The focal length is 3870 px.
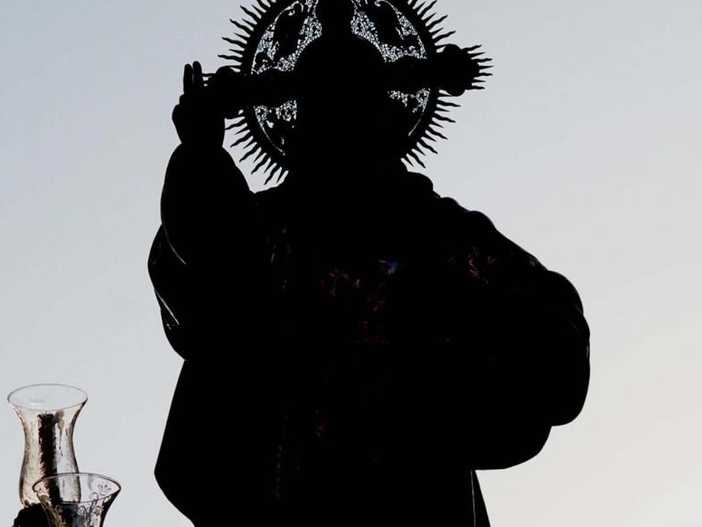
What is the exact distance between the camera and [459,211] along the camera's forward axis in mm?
11522

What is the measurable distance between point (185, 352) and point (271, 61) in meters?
1.21

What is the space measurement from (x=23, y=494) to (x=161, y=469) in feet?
2.22

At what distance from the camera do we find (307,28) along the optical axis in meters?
11.9

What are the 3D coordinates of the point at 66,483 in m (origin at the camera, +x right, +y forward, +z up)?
(-0.72, 9.76, -0.55)

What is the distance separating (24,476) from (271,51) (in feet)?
6.71

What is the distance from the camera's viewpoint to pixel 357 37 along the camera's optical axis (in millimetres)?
11829

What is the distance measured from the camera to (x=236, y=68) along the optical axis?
1199 cm

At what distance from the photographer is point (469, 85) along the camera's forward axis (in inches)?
458

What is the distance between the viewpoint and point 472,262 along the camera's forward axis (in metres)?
11.3

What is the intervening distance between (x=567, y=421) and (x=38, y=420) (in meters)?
1.63

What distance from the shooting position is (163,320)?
438 inches

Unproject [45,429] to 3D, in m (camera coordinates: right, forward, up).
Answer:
(-0.83, 10.52, -0.45)

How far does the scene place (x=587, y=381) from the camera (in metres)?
11.1

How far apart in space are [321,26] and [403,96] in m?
0.36

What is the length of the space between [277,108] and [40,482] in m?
2.27

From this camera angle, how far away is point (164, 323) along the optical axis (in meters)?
11.1

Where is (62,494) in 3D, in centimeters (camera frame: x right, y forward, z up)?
(-72, 974, -58)
